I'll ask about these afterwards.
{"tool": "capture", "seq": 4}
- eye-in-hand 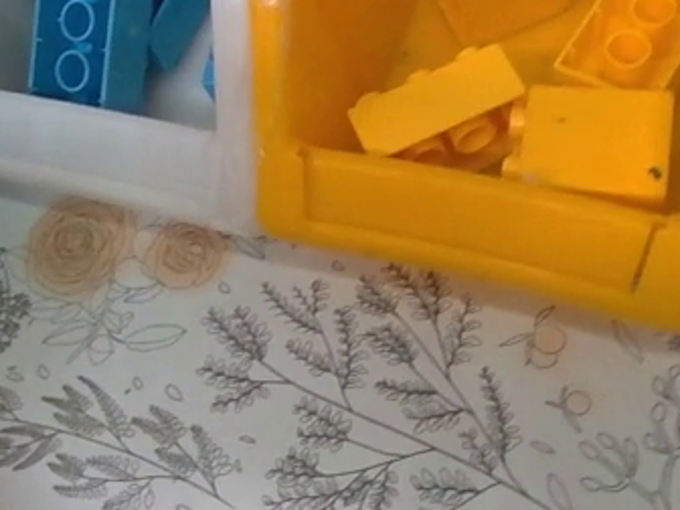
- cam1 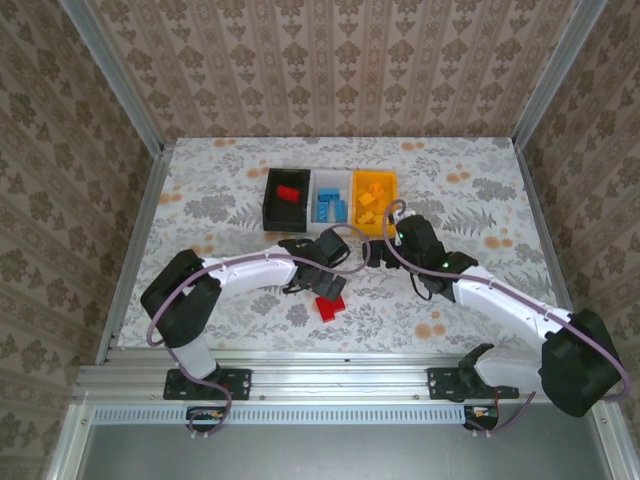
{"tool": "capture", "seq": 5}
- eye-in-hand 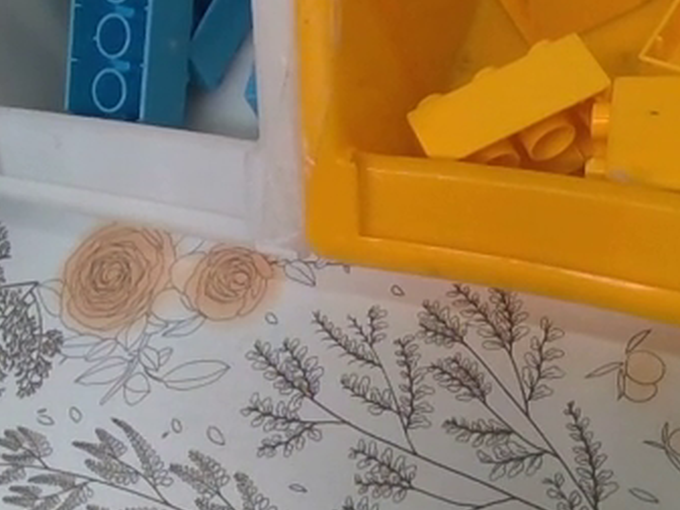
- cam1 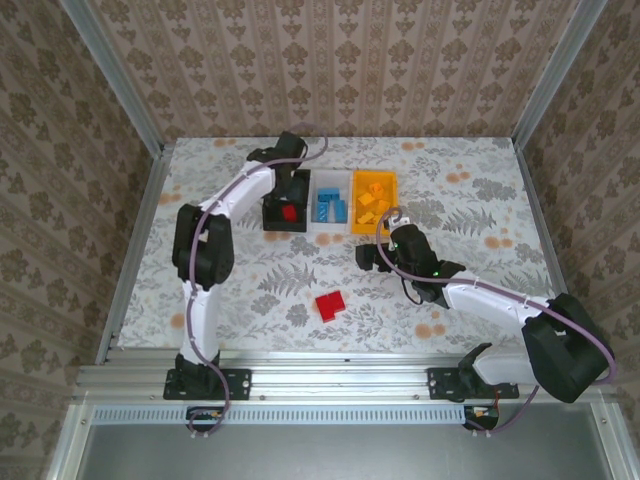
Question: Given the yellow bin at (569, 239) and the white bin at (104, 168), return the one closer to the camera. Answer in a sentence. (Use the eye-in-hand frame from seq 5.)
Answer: The nearer one is the yellow bin.

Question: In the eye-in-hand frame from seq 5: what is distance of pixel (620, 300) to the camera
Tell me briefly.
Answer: About 6.7 inches from the camera.

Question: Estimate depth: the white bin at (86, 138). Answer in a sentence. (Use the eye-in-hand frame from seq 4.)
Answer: The depth is 9.5 inches.

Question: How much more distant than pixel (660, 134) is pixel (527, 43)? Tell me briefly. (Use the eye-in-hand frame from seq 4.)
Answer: 2.3 inches farther.

